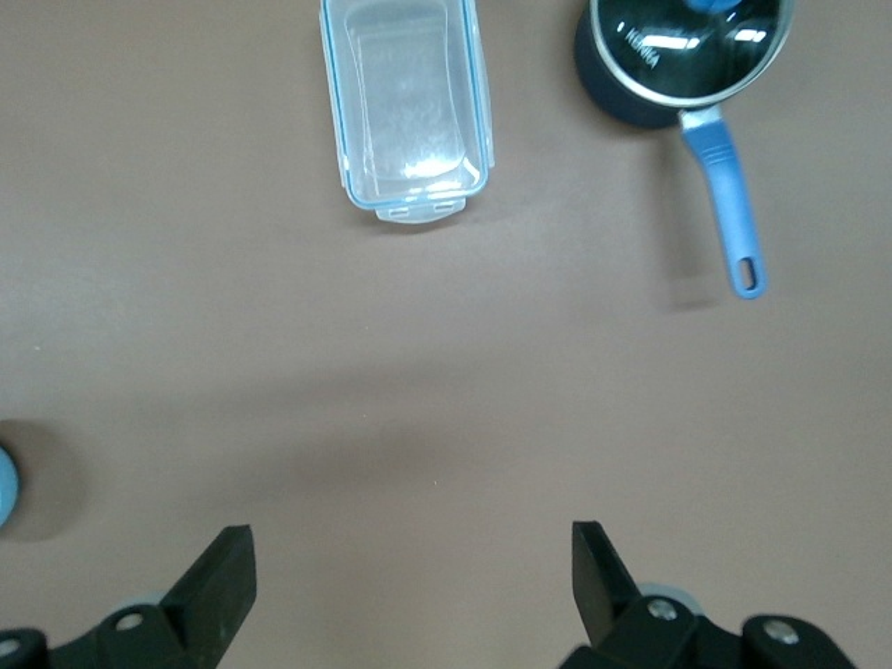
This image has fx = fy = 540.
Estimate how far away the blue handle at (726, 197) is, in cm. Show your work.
Physical size: about 16.8 cm
Opposite edges: (699, 111), (758, 295)
Size in the image = sqrt((758 - 699)^2 + (295 - 111)^2) = 193 px
Depth = focal length * physical size / size in the image = 540 * 16.8 / 193 = 47.0 cm
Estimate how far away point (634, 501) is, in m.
0.581
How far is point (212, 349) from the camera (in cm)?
57.4
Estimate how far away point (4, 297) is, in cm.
57.1
